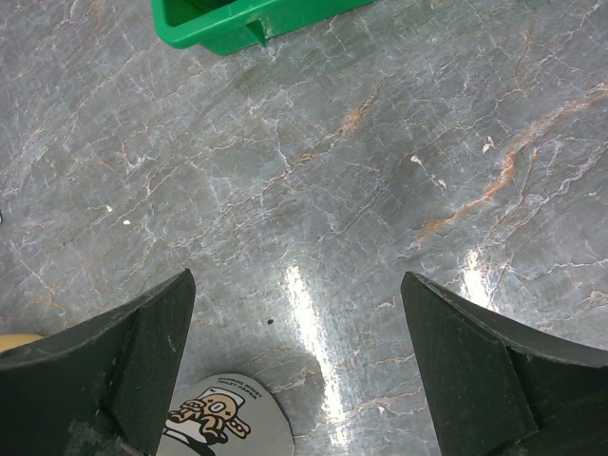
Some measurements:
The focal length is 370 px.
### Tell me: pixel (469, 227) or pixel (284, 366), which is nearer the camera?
That would be pixel (469, 227).

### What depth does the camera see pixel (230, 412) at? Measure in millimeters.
That's 264 millimetres.

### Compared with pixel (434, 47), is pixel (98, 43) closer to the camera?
No.

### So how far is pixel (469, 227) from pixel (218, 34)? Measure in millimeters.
Just about 220 millimetres.

